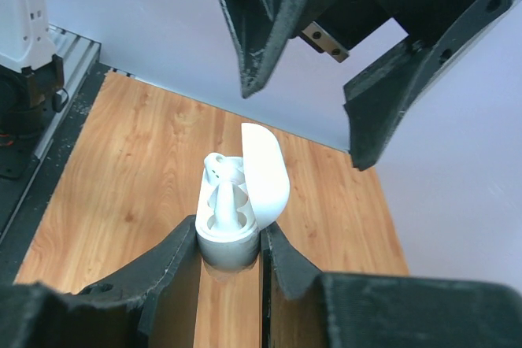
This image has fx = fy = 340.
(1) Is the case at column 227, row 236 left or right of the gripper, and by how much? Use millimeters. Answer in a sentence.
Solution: The left/right gap between the gripper fingers and the case at column 227, row 236 measures 2mm to the right.
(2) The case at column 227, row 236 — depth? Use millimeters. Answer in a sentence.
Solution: The range from the camera to the case at column 227, row 236 is 115mm.
